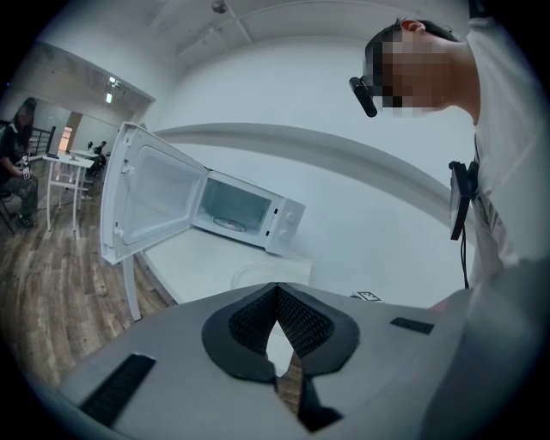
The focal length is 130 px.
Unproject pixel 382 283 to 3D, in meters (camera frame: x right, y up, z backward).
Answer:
(0.704, -0.416, -0.661)

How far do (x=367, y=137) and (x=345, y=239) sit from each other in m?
0.618

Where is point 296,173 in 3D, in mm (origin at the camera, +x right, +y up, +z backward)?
(139, 325, -858)

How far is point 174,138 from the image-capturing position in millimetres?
1395

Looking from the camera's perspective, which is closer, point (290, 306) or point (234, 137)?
point (290, 306)

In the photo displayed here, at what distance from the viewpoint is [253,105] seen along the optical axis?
2.633ft

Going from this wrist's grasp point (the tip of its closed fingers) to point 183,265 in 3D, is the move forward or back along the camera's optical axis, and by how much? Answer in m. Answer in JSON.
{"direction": "forward", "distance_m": 0.158}

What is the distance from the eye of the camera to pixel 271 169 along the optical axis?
2.999ft

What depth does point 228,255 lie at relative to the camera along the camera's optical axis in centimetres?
41.6

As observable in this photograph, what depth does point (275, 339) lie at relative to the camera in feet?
0.577

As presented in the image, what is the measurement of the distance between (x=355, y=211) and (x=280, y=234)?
1.732ft

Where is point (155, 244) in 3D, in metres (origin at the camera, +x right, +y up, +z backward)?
(-0.330, -0.067, -0.278)

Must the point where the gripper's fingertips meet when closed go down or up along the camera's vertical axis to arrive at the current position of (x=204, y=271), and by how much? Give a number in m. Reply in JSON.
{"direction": "down", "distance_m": 0.076}

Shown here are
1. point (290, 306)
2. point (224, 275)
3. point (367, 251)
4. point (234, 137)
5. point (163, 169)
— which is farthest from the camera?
point (234, 137)

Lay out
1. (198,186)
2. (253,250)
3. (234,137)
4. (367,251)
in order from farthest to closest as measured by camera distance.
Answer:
(234,137) > (367,251) > (253,250) > (198,186)

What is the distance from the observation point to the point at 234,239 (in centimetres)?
57.3

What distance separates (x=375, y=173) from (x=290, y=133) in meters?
0.618

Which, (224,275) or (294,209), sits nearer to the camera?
(224,275)

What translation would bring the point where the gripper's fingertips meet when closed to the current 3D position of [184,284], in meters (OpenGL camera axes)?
(-0.197, -0.079, -0.109)

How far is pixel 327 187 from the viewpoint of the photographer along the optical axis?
79.1cm

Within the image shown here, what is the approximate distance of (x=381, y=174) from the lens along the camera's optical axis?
679mm

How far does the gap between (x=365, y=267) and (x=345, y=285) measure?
174 millimetres

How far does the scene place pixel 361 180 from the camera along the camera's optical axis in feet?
2.370

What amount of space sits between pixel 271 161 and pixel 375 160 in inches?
28.07

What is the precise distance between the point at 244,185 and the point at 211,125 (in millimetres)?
1008

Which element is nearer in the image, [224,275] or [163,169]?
[163,169]

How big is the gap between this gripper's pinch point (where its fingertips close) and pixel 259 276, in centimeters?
29.1
